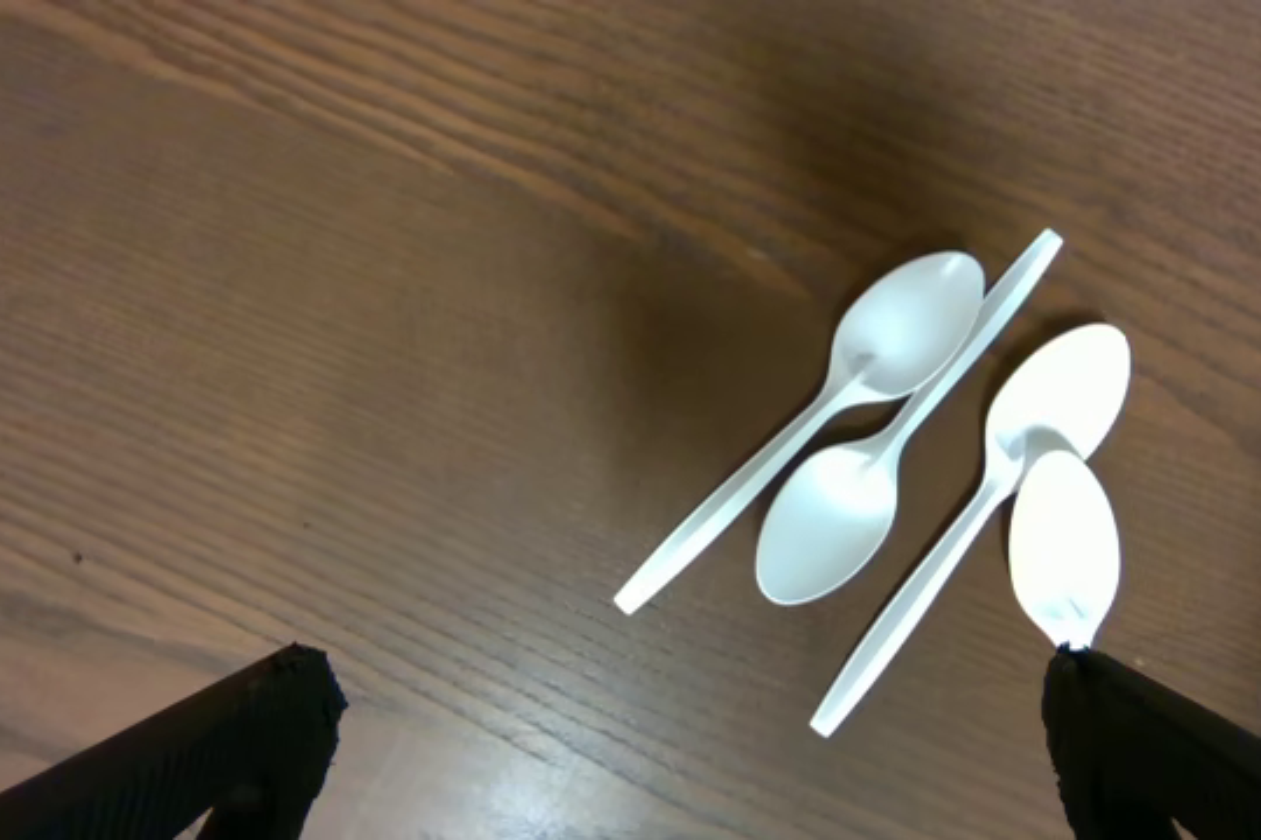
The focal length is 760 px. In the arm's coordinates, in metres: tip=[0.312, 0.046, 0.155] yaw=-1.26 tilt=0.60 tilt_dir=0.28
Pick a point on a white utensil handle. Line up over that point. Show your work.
White utensil handle: at (907, 607)
Going straight down, the gripper lands at: (664, 589)
Offset right in the image ≈ 0.083 m
Offset up in the image ≈ -0.004 m
Image right, in the arm's axes = (cos(yaw), sin(yaw)) = (cos(-1.26), sin(-1.26)) = (0.306, -0.952)
Image up, in the arm's axes = (-sin(yaw), cos(yaw)) = (0.952, 0.306)
Move = offset right × image right + offset up × image up = 0.083 × (0.306, -0.952) + (-0.004) × (0.952, 0.306) = (0.022, -0.080) m
Target = tip + move = (0.312, 0.046) + (0.022, -0.080) = (0.334, -0.034) m
Length of the move = √(0.022² + (-0.080)²) = 0.083 m
Lined up before moving (within 0.02 m)? 0.083 ≥ 0.02, so no
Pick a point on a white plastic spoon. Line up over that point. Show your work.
White plastic spoon: at (1063, 528)
Going straight down, the gripper lands at: (664, 589)
Offset right in the image ≈ 0.133 m
Offset up in the image ≈ 0.022 m
Image right, in the arm's axes = (cos(yaw), sin(yaw)) = (cos(-1.26), sin(-1.26)) = (0.306, -0.952)
Image up, in the arm's axes = (-sin(yaw), cos(yaw)) = (0.952, 0.306)
Move = offset right × image right + offset up × image up = 0.133 × (0.306, -0.952) + 0.022 × (0.952, 0.306) = (0.062, -0.120) m
Target = tip + move = (0.312, 0.046) + (0.062, -0.120) = (0.374, -0.074) m
Length of the move = √(0.062² + (-0.120)²) = 0.135 m
Lined up before moving (within 0.02 m)? 0.135 ≥ 0.02, so no
